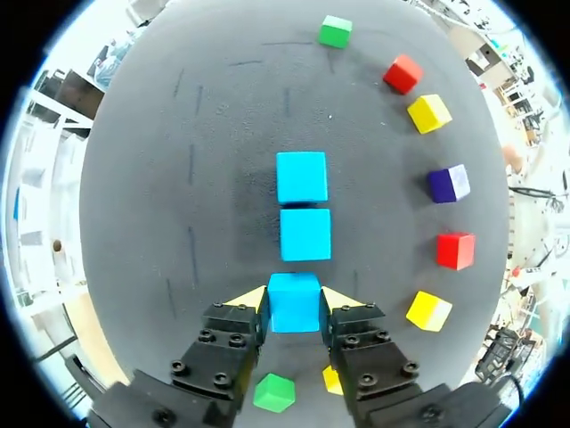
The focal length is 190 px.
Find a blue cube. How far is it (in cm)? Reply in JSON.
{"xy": [305, 227], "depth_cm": 11.0}
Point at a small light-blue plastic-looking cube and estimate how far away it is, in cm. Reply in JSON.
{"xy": [301, 169], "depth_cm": 11.0}
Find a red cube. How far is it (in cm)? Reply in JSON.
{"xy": [396, 75], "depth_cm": 12.4}
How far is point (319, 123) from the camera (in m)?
0.14
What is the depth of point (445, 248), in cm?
13.3
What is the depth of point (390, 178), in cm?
14.2
